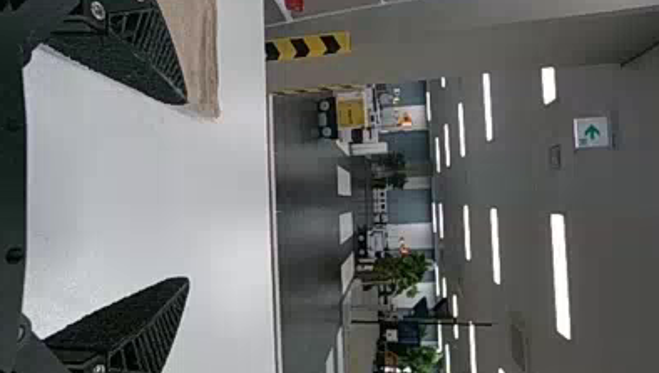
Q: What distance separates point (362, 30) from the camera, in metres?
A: Point (362, 30) sits about 2.152 metres away.
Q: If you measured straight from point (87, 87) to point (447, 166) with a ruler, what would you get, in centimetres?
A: Approximately 1022.4 centimetres.
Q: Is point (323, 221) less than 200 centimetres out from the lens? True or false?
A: false
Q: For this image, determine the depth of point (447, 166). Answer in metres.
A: The depth is 9.899 metres.
